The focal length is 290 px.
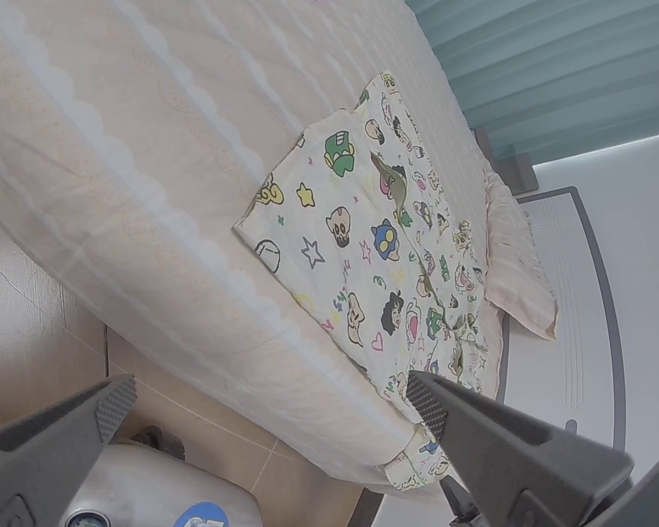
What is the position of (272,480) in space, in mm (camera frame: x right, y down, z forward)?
(-127, 586, 666)

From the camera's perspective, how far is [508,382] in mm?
953

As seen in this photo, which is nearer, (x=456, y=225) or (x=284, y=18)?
(x=284, y=18)

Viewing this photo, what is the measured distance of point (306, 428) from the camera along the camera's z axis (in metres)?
0.283

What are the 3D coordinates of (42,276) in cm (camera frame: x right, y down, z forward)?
(-48.9, 3.6, 34.5)

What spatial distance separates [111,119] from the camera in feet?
0.399

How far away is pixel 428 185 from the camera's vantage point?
1.677 feet

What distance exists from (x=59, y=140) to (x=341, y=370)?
0.278 m

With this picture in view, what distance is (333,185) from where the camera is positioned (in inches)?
10.87

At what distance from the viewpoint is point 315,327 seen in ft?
0.773

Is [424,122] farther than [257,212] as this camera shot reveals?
Yes

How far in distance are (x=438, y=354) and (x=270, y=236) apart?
37.5cm

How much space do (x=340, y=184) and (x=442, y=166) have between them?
1.517 feet

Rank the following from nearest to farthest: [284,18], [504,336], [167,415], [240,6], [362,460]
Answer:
[240,6] < [284,18] < [362,460] < [167,415] < [504,336]

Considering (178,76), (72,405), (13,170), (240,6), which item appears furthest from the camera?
(240,6)

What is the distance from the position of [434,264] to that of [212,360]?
377 millimetres

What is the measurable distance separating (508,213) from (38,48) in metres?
1.308

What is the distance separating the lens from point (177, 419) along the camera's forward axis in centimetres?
50.9

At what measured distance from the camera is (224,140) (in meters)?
0.181

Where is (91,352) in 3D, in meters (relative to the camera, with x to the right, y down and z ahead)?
(-0.421, 0.176, 0.403)

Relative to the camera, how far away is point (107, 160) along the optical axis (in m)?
0.124

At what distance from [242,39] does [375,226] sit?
0.235 m

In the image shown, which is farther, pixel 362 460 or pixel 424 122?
pixel 424 122
